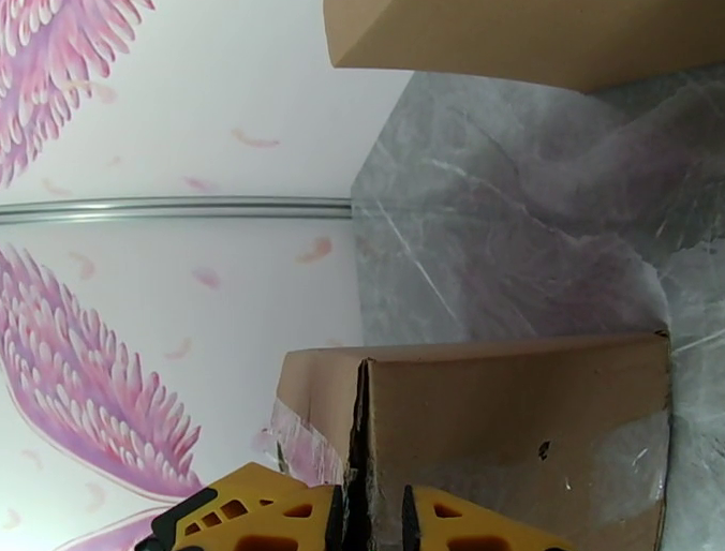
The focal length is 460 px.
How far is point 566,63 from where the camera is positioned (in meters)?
0.19

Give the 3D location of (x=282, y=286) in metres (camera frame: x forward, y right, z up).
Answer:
(0.788, -0.139, -0.019)

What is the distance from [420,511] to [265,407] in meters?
0.69

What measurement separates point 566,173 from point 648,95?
85mm

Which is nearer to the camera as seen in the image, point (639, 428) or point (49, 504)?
point (639, 428)

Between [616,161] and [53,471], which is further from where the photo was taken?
[53,471]

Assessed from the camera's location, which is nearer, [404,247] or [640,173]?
[640,173]

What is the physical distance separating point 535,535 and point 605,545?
15.6 cm

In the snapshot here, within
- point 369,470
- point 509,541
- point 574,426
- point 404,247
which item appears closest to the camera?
point 509,541

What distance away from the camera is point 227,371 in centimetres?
72.6

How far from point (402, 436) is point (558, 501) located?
0.08 meters

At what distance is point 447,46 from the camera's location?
176 mm

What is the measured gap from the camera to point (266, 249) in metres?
0.80

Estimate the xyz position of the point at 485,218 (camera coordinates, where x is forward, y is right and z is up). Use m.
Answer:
(0.374, 0.104, 0.049)

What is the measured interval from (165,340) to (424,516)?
2.397ft

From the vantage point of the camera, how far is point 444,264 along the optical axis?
0.45 metres

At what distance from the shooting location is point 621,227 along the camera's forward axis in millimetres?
225

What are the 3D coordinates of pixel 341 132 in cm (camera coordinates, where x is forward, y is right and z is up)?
(63.0, -3.0, 20.5)

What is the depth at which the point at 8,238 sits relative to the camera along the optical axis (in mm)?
676

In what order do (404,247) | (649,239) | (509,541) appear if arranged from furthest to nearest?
(404,247), (649,239), (509,541)

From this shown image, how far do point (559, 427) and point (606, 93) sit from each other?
0.19 meters

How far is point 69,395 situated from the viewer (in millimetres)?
642

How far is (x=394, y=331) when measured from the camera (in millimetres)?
591
